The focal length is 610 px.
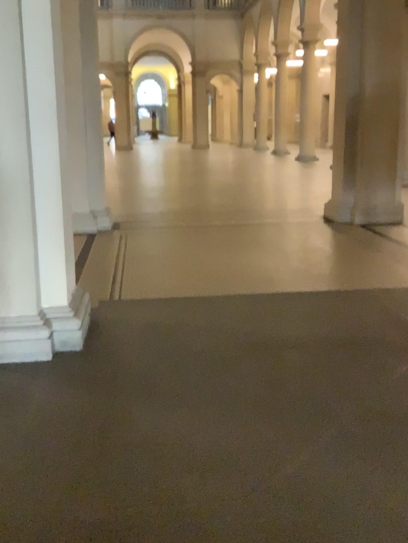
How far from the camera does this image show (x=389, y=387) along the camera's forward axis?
358 centimetres

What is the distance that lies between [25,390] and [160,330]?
1218mm

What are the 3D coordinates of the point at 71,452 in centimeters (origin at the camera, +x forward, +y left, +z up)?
(292, 62, -85)

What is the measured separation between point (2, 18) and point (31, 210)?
3.95 ft

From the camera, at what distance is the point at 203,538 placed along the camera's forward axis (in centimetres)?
234

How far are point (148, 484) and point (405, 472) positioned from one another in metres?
1.12

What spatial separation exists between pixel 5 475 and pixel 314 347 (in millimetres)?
2208

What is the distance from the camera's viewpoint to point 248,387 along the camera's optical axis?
360 cm

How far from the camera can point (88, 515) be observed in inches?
97.4

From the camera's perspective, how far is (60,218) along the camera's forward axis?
4.24m

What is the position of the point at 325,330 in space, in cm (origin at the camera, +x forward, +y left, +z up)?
(450, -89, -43)

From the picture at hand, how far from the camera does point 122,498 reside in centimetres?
258

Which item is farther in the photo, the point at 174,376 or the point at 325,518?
the point at 174,376

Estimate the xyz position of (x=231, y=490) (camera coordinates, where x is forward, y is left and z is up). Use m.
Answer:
(2.63, -0.12, -0.92)

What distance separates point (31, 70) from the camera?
3.77m

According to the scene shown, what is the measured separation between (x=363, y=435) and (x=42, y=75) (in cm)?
285

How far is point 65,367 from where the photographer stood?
3.90m

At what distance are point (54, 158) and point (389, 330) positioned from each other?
267cm

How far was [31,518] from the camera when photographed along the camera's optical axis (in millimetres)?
2456
